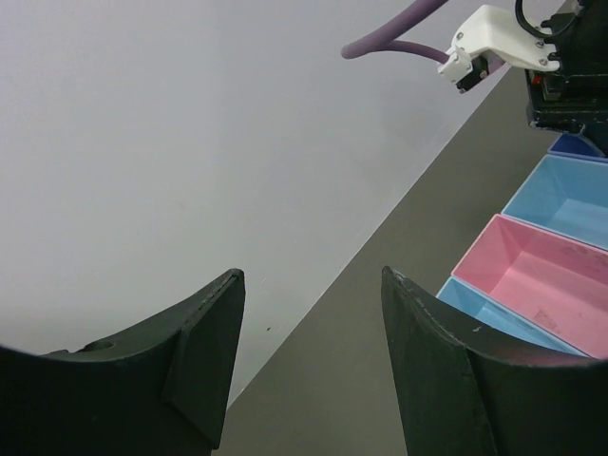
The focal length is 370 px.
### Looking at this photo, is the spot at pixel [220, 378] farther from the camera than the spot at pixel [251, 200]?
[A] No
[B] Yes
A

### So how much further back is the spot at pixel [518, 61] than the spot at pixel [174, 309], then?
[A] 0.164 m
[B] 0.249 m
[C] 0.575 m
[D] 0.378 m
A

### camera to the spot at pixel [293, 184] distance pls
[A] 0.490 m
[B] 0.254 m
A

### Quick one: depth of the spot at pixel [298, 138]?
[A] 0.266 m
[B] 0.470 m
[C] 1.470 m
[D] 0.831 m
B

